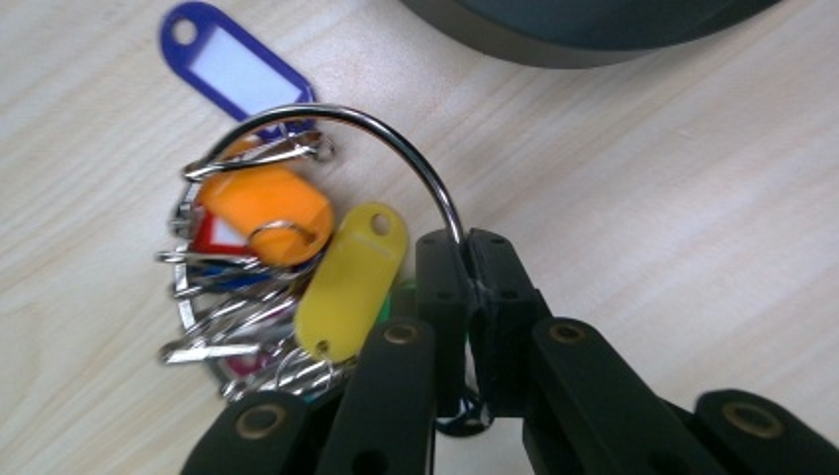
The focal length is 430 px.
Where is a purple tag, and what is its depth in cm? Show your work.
Location: (232, 64)
Edges: (207, 97), (254, 39)
Size in the image = √((254 - 207)² + (97 - 39)²) = 75 px
Actual size ≈ 2.1 cm
Depth = focal length · actual size / size in the image = 430 · 2.1 / 75 = 12.0 cm
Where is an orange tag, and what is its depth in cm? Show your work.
Location: (262, 202)
Edges: (228, 173), (318, 250)
Size in the image = √((318 - 228)² + (250 - 173)²) = 118 px
Actual size ≈ 3.1 cm
Depth = focal length · actual size / size in the image = 430 · 3.1 / 118 = 11.3 cm
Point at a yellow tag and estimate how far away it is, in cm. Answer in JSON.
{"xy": [357, 276], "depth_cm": 11.9}
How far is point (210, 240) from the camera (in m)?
0.12
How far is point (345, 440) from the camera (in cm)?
5.1
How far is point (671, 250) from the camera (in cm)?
14.2
